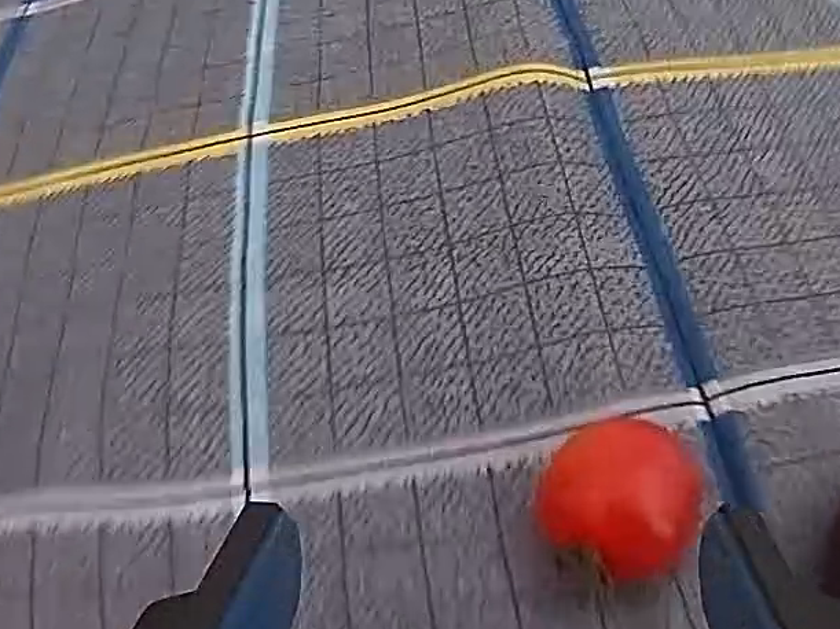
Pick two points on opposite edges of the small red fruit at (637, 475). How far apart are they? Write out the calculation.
Physical span ~ 3.1 cm
Endpoints: (582, 565), (668, 426)
Span in pixels = sqrt((668 - 582)**2 + (565 - 426)**2) = 163 px
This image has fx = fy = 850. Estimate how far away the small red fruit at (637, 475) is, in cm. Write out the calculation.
Depth = focal length * physical span / span in pixels = 850 * 3.1 / 163 = 16.2 cm
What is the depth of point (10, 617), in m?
0.156
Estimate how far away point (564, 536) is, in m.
0.151
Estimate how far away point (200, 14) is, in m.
0.275
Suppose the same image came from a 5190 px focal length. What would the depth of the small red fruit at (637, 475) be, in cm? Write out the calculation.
Depth = focal length * physical span / span in pixels = 5190 * 3.1 / 163 = 98.7 cm
